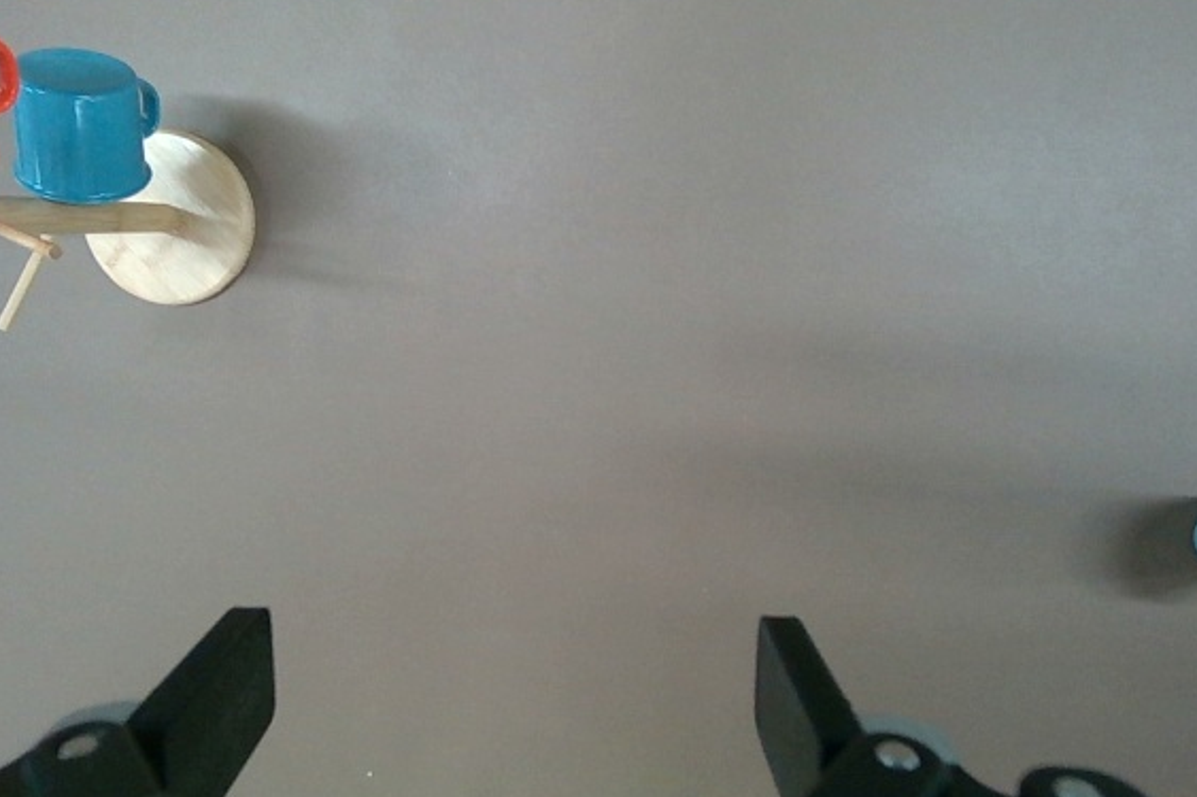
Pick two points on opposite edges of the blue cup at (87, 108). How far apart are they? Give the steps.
Physical span ≈ 8.8 cm
Opposite edges: (87, 52), (87, 202)
Span in pixels = 202 - 52 = 150 px
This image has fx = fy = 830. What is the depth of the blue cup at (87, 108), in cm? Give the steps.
Depth = focal length × physical span / span in pixels = 830 × 8.8 / 150 = 48.7 cm
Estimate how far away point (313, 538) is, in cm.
66.4
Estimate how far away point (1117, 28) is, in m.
0.574
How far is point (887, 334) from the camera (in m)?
0.615
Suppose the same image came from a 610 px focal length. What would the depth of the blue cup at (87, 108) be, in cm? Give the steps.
Depth = focal length × physical span / span in pixels = 610 × 8.8 / 150 = 35.8 cm
